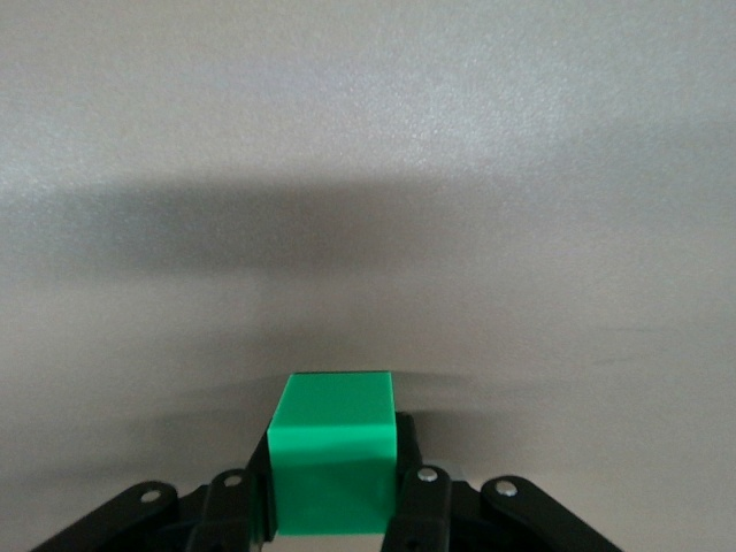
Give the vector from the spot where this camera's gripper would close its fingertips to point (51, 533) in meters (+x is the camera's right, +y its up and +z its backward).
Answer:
(-0.110, -0.037, -0.003)

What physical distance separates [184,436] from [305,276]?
74 mm

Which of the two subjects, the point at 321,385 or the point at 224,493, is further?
the point at 321,385

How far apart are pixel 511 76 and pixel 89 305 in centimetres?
15.1

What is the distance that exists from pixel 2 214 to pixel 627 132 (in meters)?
0.194

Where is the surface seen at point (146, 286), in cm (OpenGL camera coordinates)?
(-7.3, -0.3, -14.4)

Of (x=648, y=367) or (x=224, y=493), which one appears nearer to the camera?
(x=224, y=493)

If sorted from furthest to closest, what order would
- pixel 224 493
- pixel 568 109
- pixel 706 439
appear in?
pixel 706 439, pixel 568 109, pixel 224 493

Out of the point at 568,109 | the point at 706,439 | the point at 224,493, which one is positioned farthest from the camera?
the point at 706,439

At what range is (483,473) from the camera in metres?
0.161

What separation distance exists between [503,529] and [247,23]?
14.7 centimetres

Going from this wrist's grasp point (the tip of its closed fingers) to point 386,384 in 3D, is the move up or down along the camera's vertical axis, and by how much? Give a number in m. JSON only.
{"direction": "up", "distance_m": 0.025}

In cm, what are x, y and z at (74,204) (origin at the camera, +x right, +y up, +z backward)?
(-9.3, 2.3, -13.8)

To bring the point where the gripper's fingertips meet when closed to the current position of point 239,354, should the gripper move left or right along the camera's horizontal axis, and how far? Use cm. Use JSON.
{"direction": "left", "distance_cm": 3.3}

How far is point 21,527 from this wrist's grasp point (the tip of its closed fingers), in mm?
125

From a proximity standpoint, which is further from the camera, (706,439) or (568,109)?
(706,439)

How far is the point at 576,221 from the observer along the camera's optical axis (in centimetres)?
13.8

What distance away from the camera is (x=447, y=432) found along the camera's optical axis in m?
0.157

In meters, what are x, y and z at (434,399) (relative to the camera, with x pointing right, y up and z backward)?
(0.022, -0.042, -0.153)

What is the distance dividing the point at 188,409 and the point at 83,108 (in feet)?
0.333

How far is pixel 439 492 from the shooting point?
10.9cm

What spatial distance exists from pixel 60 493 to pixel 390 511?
0.418 feet

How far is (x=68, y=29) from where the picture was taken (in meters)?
0.126

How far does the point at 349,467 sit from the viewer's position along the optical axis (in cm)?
12.1

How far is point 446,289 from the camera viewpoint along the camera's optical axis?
0.144 metres

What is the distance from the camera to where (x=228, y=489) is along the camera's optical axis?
4.41 inches

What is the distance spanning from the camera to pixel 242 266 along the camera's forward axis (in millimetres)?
142
